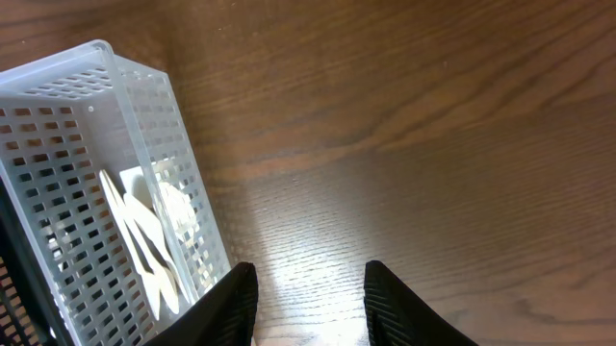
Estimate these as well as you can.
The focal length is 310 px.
L/R of the white container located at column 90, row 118 w.r.t. gripper ... Left.
the white container distance along gripper axis ... 24cm.
